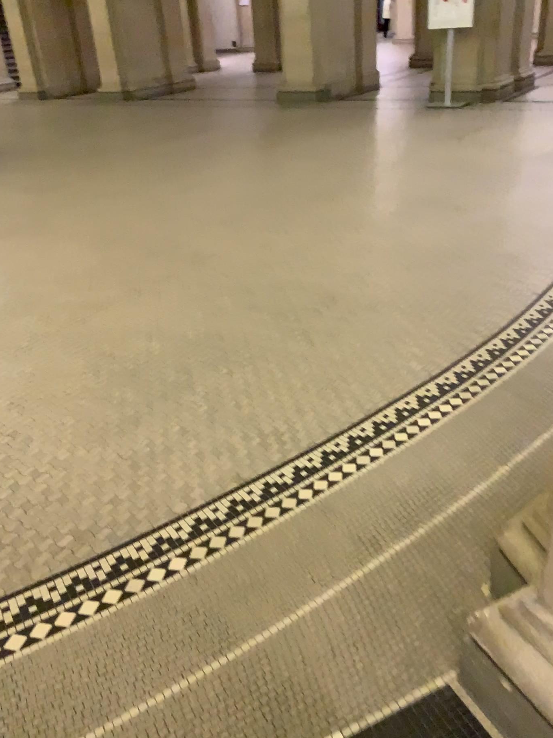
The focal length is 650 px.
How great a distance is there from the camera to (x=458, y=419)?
228 centimetres

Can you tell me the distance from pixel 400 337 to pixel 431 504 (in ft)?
3.67

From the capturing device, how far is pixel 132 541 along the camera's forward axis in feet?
6.12

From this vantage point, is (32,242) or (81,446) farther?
(32,242)

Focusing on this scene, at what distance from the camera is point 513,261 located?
3.59 m

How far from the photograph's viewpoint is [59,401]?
2.62 metres

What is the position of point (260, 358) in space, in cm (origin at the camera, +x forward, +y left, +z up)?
(280, 7, 4)

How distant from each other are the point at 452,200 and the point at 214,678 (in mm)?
4065

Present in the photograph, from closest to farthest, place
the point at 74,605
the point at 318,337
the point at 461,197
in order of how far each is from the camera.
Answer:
the point at 74,605 → the point at 318,337 → the point at 461,197

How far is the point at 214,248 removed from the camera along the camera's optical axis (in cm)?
418

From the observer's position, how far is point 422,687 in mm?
1397

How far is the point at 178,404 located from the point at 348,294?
4.11 ft

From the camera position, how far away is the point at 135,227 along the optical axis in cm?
471

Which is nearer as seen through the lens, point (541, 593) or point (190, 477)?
point (541, 593)

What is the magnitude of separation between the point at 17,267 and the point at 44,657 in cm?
315

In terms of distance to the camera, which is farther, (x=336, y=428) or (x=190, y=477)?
(x=336, y=428)

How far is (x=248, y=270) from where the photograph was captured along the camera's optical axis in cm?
380

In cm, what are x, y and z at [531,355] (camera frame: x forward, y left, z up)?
(265, -105, 6)

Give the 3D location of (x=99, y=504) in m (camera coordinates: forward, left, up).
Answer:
(2.02, 0.56, -0.43)

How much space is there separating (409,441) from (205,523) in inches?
29.7

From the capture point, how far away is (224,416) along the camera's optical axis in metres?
2.41

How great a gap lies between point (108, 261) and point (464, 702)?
342 cm

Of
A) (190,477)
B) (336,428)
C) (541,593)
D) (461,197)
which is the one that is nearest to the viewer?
(541,593)
